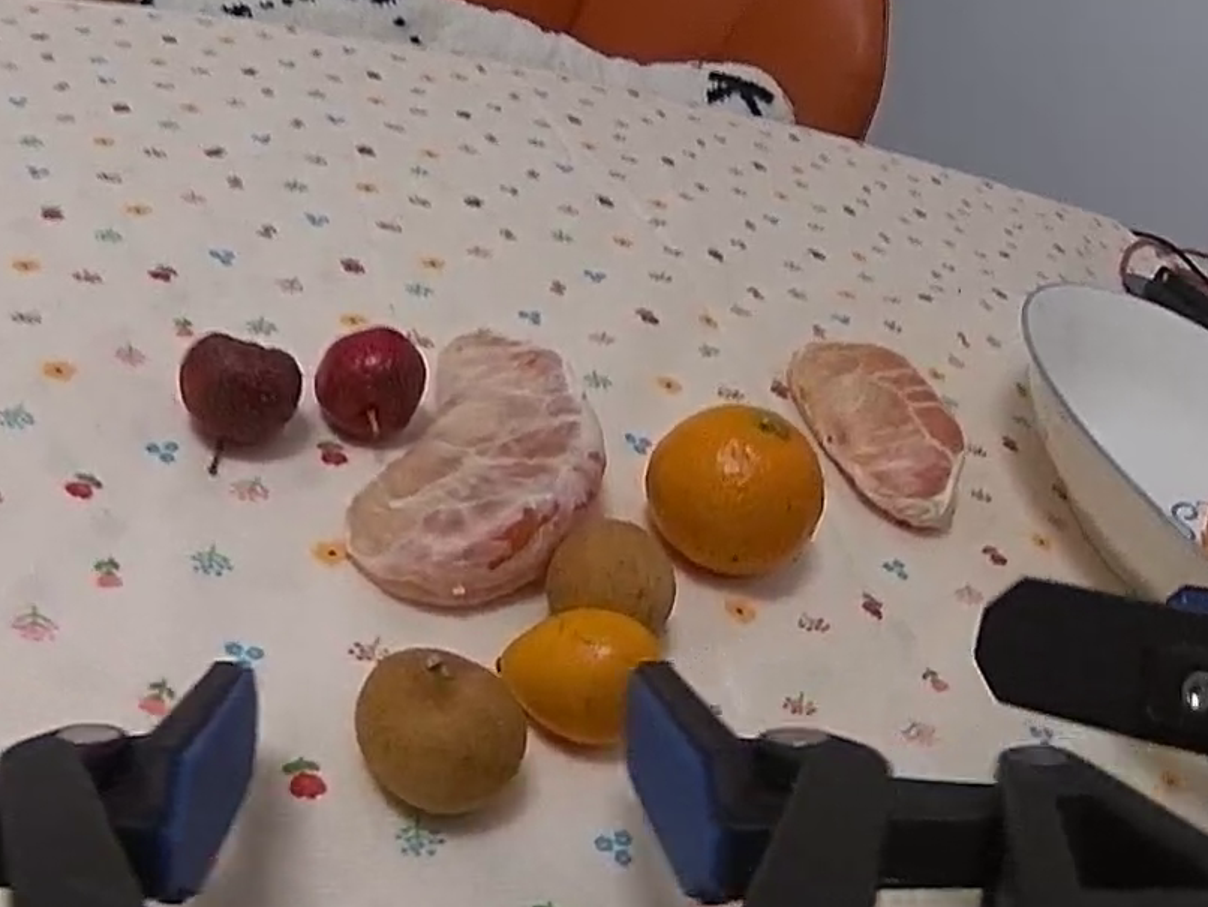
In the camera's view, should the gripper head right or left to get from the large orange at column 738, row 478 to the peeled pomelo segment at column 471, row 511? Left
Suppose a person claims the red fruit at column 370, row 377 is farther from the lens than the kiwi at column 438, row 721. Is that person right or wrong? Right
If the two were slid sideways, each keeping its distance from the camera, until they overlapped in the picture, which of the kiwi or the red fruit at column 370, row 377 would be on top? The kiwi
To shift a zoomed-in viewing window from the kiwi over to the large orange at column 738, row 478, would the window move right or left? Right
If the robot grabbed at the view's centre and missed the red fruit at column 370, row 377, which way should the next attempt move, right or left? Left
